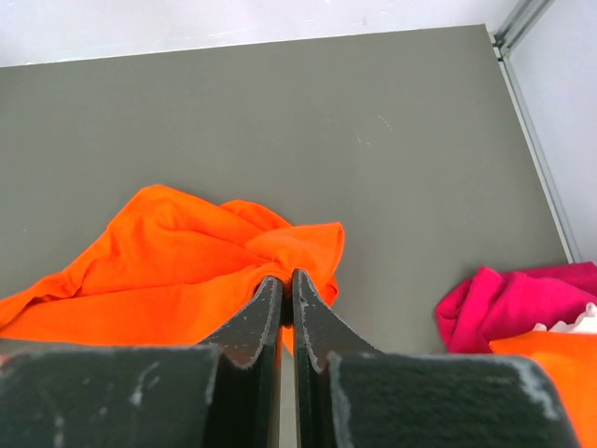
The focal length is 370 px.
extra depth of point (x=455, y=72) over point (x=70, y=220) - 9 cm.
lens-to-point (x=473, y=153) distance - 53 cm.
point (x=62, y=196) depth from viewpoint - 49 cm.
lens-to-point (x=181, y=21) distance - 51 cm.
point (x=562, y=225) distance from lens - 55 cm.
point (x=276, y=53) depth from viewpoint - 56 cm.
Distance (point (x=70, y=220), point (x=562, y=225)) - 71 cm.
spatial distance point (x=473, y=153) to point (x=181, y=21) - 46 cm.
